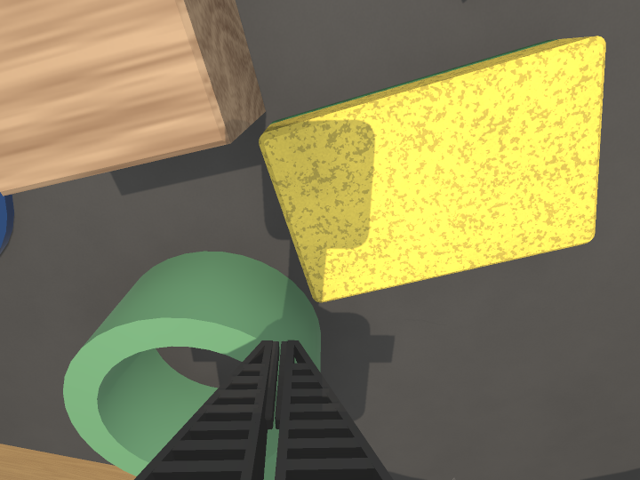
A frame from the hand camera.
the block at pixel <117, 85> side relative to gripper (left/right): left
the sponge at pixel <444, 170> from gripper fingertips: 0.08 m
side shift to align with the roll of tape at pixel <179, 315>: 0.04 m left
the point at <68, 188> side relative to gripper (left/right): left
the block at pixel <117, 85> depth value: 0.08 m
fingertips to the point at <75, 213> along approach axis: 0.06 m
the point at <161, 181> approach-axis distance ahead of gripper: 0.06 m
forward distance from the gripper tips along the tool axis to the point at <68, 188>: 0.06 m
